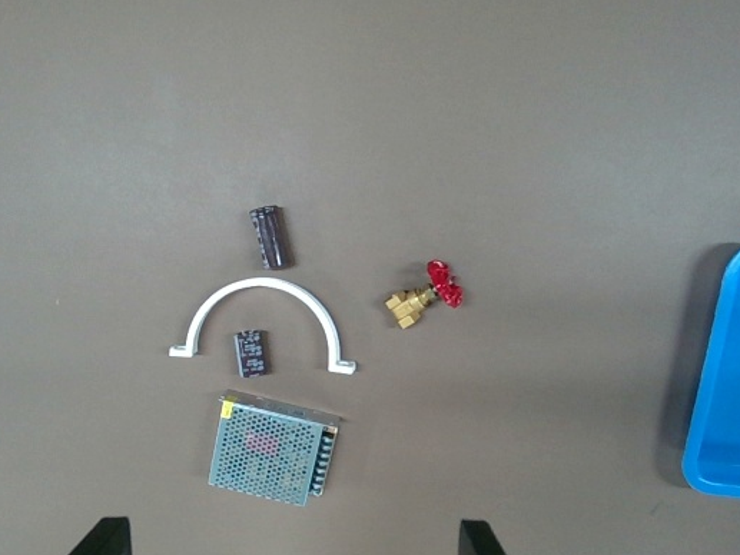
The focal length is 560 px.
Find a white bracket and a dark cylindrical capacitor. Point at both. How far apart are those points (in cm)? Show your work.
White bracket: at (186, 349), depth ~ 58.9 cm
Dark cylindrical capacitor: at (269, 216), depth ~ 55.9 cm
Gap across the image ~ 16.3 cm
Depth gap = 58.9 - 55.9 = 3.0 cm
Distance = sqrt(gap across the image**2 + depth gap**2) = sqrt(16.3**2 + 3.0**2) = 16.6 cm
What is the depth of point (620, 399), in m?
0.592
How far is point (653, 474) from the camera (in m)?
0.605
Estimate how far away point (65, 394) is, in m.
0.635
